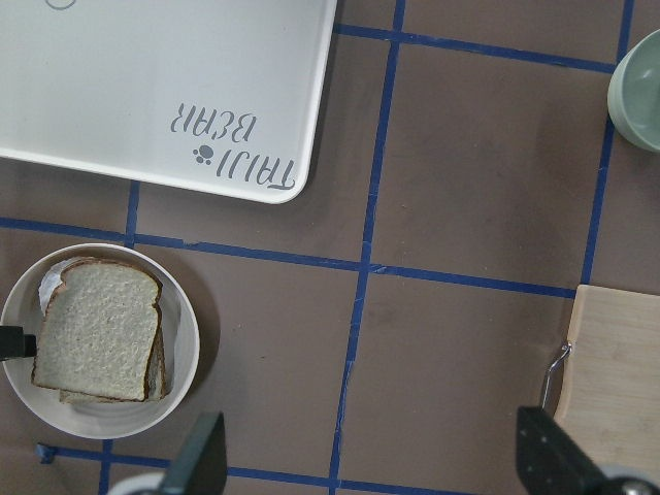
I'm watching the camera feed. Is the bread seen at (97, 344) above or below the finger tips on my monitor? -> above
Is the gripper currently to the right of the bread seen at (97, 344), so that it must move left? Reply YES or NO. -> YES
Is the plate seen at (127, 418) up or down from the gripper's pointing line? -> down
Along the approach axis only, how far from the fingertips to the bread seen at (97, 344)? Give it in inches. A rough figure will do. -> 12 in
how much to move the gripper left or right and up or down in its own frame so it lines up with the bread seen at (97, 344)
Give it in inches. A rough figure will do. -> left by 9 in, down by 3 in
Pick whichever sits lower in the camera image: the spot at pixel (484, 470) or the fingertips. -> the spot at pixel (484, 470)
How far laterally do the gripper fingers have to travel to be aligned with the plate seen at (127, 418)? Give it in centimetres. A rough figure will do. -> left by 23 cm
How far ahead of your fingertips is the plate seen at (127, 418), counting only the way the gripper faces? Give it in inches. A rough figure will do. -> 13 in
